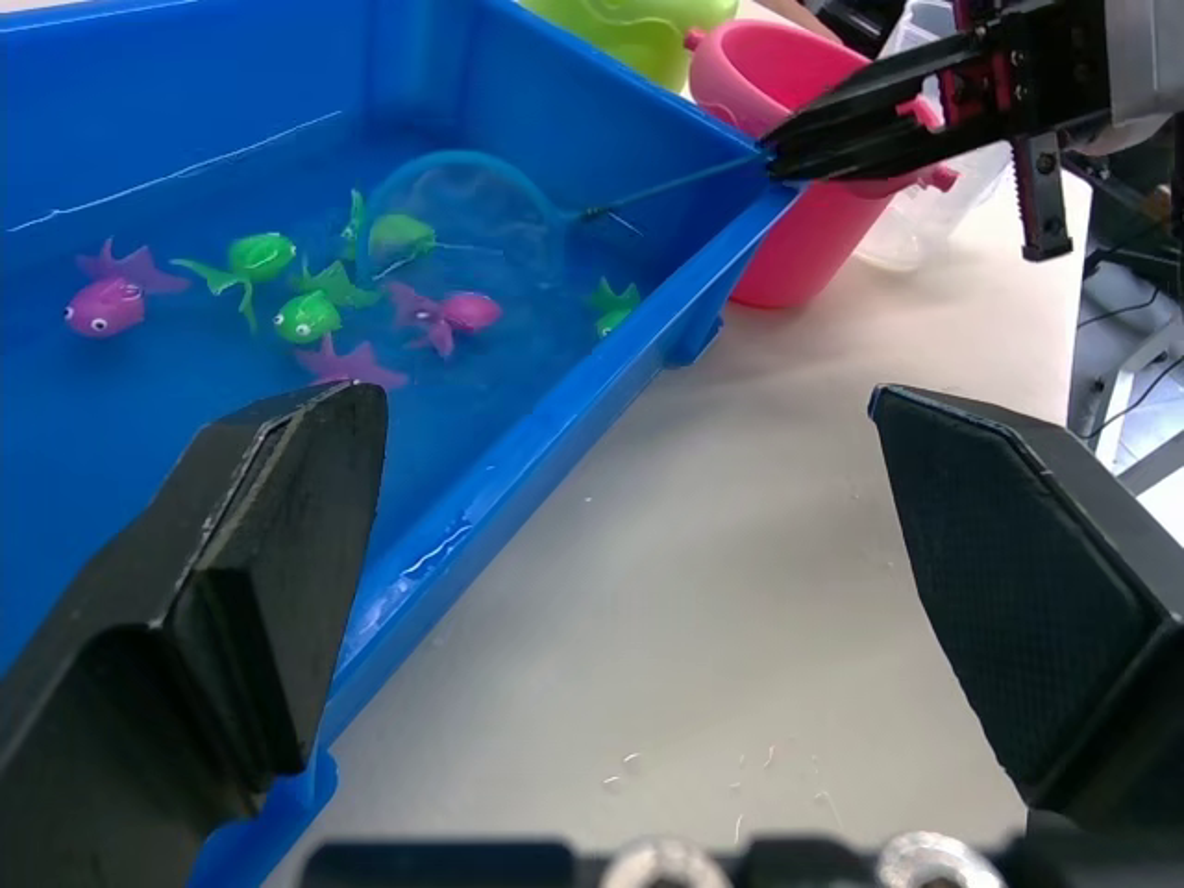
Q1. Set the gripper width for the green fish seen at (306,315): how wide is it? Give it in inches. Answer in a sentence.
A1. Side to side, the width of the green fish seen at (306,315) is about 0.7 inches.

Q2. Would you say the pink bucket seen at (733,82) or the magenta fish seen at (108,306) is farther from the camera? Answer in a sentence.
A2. Of the pink bucket seen at (733,82) and the magenta fish seen at (108,306), the more remote from the camera is the pink bucket.

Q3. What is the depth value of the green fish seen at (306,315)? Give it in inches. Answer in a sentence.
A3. Along the camera's viewing axis, the green fish seen at (306,315) is 8.8 inches out.

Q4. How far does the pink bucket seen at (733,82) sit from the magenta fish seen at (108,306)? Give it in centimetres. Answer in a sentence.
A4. In the real scene, the magenta fish seen at (108,306) and the pink bucket seen at (733,82) are separated by 22.2 centimetres, point to point.

